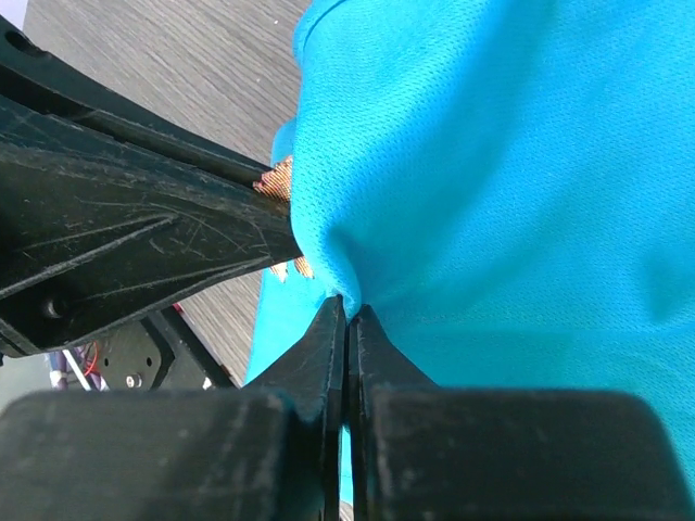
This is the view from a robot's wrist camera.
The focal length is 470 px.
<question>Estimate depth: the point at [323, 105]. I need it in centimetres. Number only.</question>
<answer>11.5</answer>
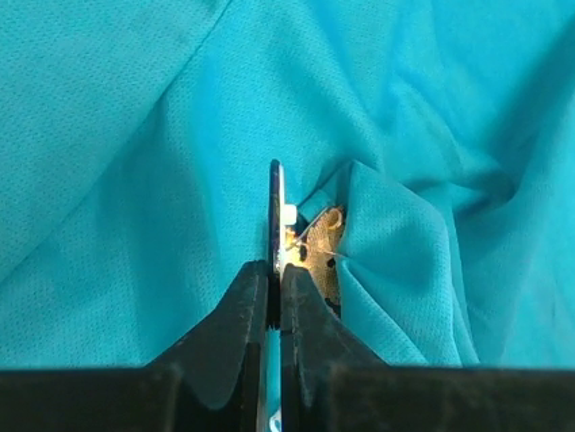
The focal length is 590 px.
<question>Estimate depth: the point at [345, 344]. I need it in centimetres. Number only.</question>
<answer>9.3</answer>
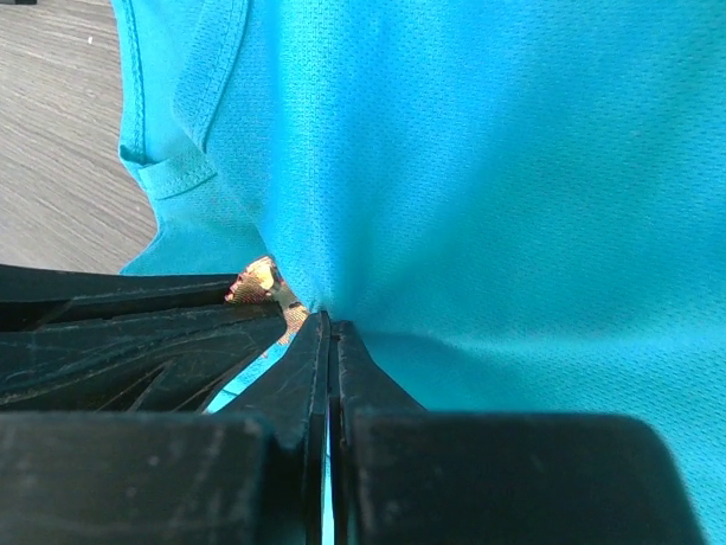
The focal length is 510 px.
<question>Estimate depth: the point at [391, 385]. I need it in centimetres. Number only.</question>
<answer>9.5</answer>
